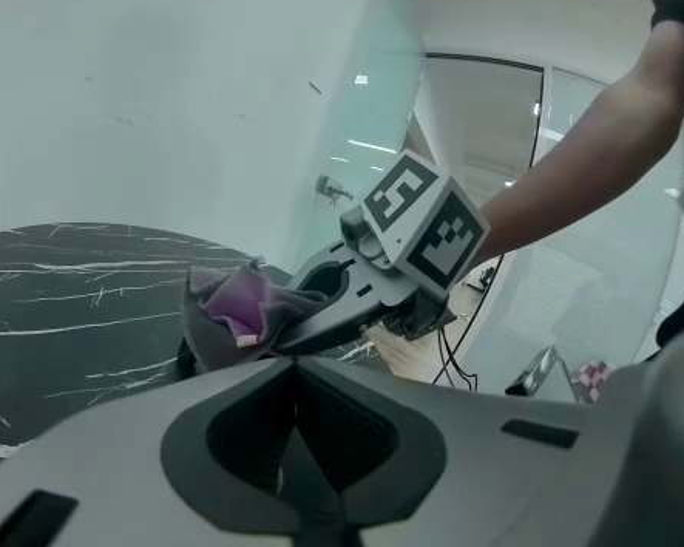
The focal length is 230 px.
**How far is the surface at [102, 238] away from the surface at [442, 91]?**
Roughly 3324 millimeters.

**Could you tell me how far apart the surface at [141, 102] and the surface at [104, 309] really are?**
That's roughly 561 millimeters.

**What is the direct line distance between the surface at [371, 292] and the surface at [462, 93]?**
That's roughly 3297 millimeters.

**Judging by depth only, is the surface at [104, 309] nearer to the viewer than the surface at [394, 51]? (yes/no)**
yes

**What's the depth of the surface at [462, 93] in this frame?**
I'd estimate 2246 millimeters.

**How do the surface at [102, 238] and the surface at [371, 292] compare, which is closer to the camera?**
Pretty sure it's the surface at [371, 292].

